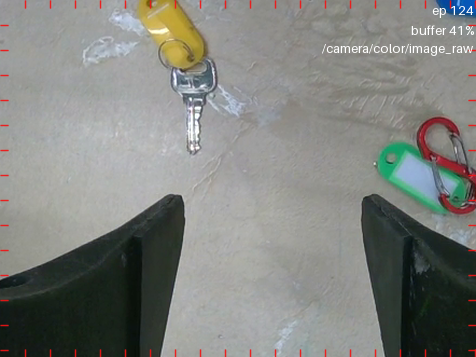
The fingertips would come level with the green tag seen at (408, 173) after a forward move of 0.05 metres.
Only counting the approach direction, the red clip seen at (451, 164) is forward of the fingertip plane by 0.05 metres.
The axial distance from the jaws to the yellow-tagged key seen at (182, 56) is 0.11 metres.
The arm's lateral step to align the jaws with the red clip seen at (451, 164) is 0.09 metres right.
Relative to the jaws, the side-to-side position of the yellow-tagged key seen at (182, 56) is 0.05 metres left.
